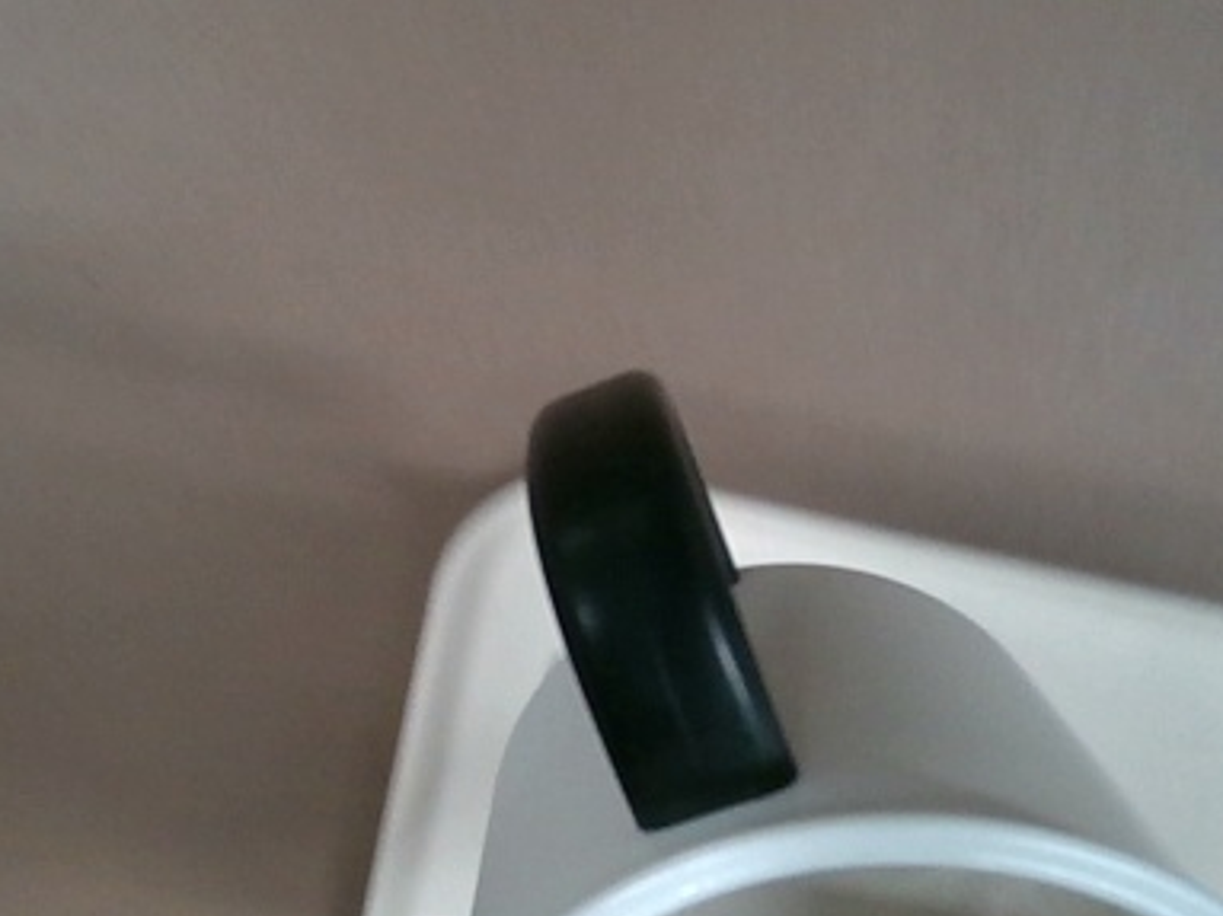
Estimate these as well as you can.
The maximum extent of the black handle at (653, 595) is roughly 4.3 cm.
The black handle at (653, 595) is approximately 1.7 cm in width.
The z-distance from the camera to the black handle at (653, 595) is 11.2 cm.
